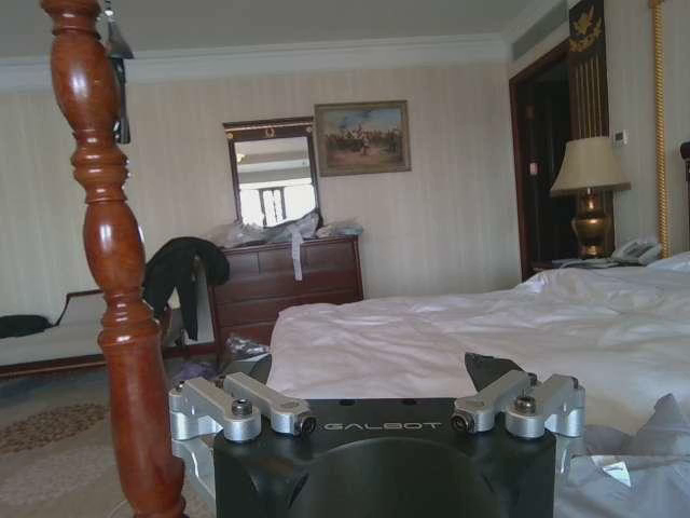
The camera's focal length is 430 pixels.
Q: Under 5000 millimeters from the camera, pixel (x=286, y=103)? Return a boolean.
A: True
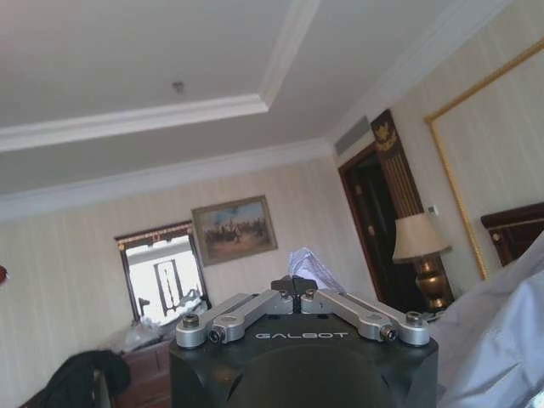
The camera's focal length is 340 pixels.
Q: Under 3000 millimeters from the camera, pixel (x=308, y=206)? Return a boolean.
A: False
